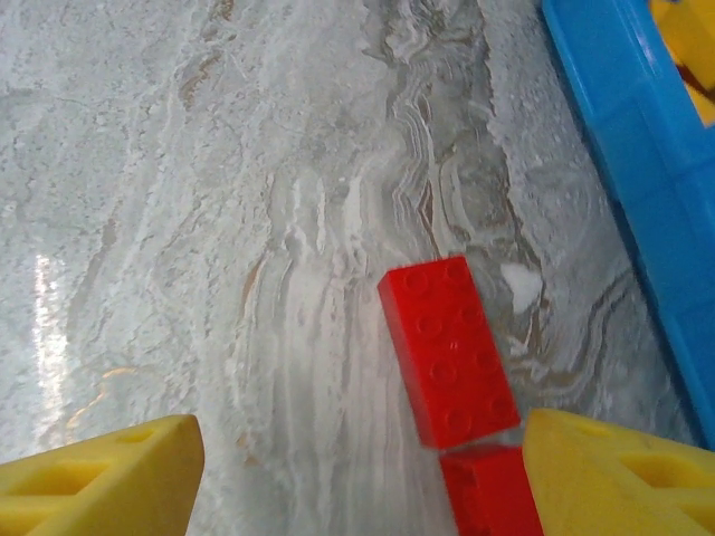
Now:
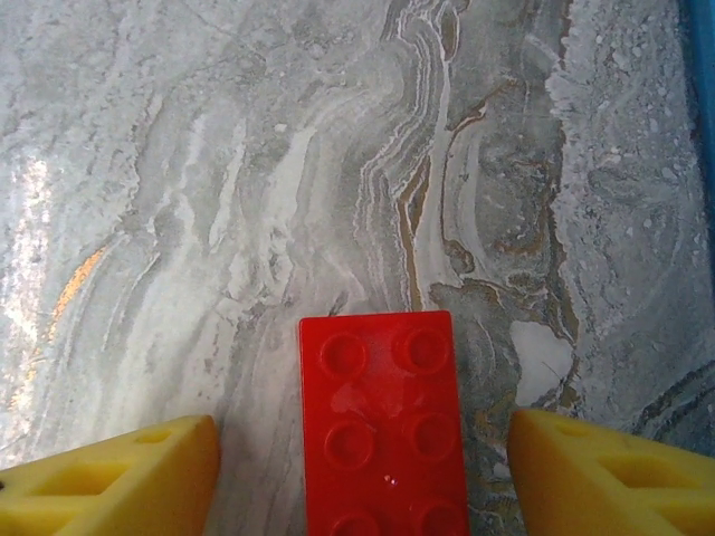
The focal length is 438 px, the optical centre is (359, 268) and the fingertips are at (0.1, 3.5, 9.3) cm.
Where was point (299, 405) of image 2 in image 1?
[389, 328]
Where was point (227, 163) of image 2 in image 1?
[317, 204]
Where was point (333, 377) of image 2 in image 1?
[413, 293]
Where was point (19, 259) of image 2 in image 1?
[217, 275]
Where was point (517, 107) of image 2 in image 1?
[473, 143]
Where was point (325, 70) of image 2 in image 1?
[359, 143]
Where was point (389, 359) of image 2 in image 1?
[439, 281]
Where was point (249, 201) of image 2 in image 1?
[334, 222]
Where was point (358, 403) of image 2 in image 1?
[428, 305]
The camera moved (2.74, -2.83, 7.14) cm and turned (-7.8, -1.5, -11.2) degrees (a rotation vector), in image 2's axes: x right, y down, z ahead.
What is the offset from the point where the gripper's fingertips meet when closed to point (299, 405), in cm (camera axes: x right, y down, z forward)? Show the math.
Match in image 1: (389, 328)
Lens distortion: small
Corrected for the turn = (389, 328) rotated by (7.8, 1.5, 11.2) degrees = (394, 274)
Shift in y = 274 − 405 = -131 px
Pixels from centre = 274 − 268 = 6 px
Depth = (focal length × move down − pixels from centre × move ahead) ÷ shift = (438 × (-2.83) − 6 × 7.14) ÷ (-131) = (-1239.54 − 42.84) ÷ (-131) = -1282.38 ÷ (-131) = 9.8 cm
Right of the camera = (x − centre x) × depth ÷ focal length = (299 − 359) × 9.8 ÷ 438 = -1.3 cm
Down from the camera = (y − centre y) × depth ÷ focal length = (405 − 268) × 9.8 ÷ 438 = 3.1 cm
Offset = (right, down, depth) − fingertips = (-1.3, 3.1, 9.8) − (0.1, 3.5, 9.3) = (-1.4, -0.4, 0.5) cm
Between the fingers? maybe
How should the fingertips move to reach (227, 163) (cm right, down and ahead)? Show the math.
Match in image 1: (317, 204)
Lens distortion: small
Corrected for the turn = (317, 204) rotated by (7.8, 1.5, 11.2) degrees = (347, 136)
Shift in x = 347 − 227 = 120 px
Pixels from centre = 347 − 359 = -12 px
Depth = (focal length × move right − pixels from centre × move ahead) ÷ shift = (438 × 2.74 − (-12) × 7.14) ÷ 120 = (1200.12 − (-85.68)) ÷ 120 = 1285.8 ÷ 120 = 10.7 cm
Right of the camera = (x − centre x) × depth ÷ focal length = (227 − 359) × 10.7 ÷ 438 = -3.2 cm
Down from the camera = (y − centre y) × depth ÷ focal length = (163 − 268) × 10.7 ÷ 438 = -2.6 cm
Offset = (right, down, depth) − fingertips = (-3.2, -2.6, 10.7) − (0.1, 3.5, 9.3) = (-3.3, -6.1, 1.4) cm
Between the fingers? no
